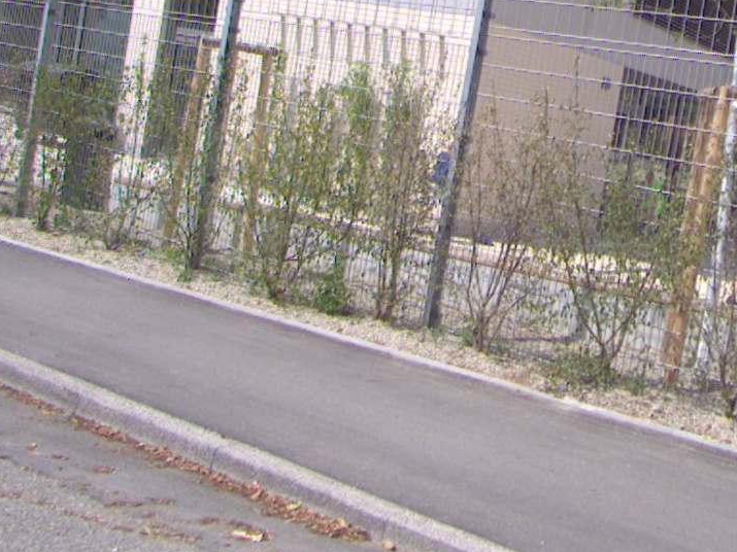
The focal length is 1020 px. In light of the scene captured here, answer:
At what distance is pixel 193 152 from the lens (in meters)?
8.53

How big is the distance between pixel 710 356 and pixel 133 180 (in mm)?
5215

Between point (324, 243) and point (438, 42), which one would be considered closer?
point (324, 243)

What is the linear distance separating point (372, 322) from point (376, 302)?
3.91ft

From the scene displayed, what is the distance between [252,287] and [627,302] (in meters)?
3.17

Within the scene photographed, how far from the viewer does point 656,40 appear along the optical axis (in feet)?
61.6

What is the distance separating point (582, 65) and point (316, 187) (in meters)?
10.4

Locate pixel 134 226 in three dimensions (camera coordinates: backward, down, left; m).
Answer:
(-9.09, -0.43, 1.93)

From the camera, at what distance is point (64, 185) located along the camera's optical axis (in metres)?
9.75

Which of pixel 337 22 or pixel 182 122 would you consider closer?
pixel 182 122

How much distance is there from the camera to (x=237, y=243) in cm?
843

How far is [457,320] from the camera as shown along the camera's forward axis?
812 centimetres

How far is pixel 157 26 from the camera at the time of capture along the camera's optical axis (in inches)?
761

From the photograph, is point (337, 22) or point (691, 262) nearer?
point (691, 262)

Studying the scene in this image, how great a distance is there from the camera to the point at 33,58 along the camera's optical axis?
1024cm

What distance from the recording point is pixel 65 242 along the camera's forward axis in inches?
375

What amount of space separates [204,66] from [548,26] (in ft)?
26.9

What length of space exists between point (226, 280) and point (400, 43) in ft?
26.5

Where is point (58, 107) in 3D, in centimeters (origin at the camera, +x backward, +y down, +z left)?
(-948, -145, 267)

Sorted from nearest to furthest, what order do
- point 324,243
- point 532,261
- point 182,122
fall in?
point 532,261, point 324,243, point 182,122

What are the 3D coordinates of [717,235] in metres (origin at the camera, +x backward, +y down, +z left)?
(-5.70, -0.21, -2.03)

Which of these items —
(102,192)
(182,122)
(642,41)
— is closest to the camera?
(182,122)

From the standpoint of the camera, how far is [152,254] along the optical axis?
902 cm
